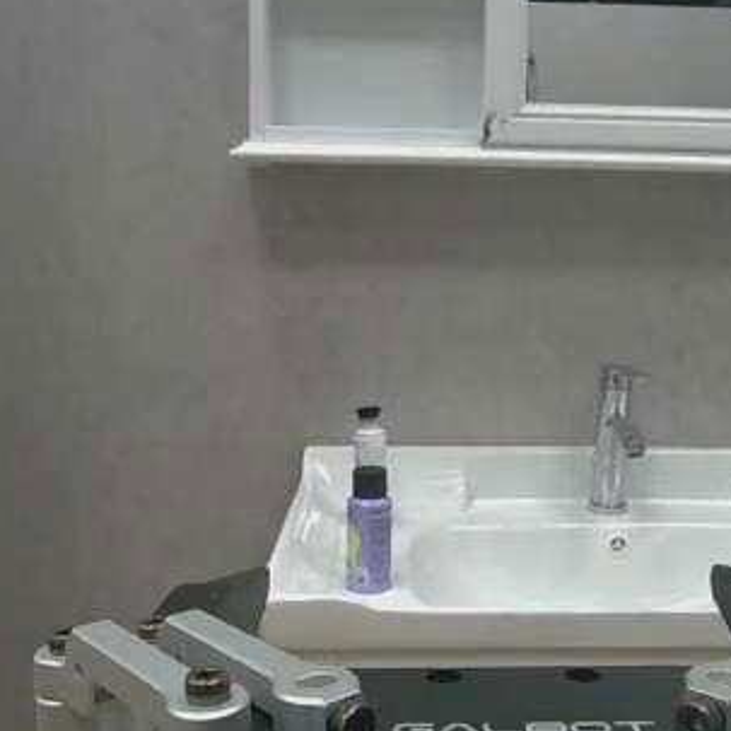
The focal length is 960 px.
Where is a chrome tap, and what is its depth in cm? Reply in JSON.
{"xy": [618, 440], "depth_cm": 121.7}
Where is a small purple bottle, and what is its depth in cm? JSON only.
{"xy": [372, 493], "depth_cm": 91.6}
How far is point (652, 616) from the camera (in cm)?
84.0
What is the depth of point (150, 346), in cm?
126.1
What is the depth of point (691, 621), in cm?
84.0
